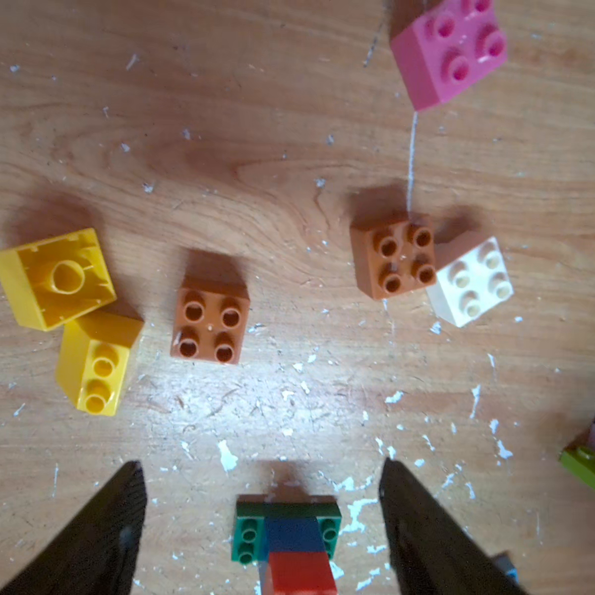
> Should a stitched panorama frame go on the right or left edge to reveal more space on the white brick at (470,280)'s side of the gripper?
right
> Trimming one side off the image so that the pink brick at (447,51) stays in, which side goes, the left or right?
left
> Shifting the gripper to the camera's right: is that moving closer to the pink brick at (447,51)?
yes
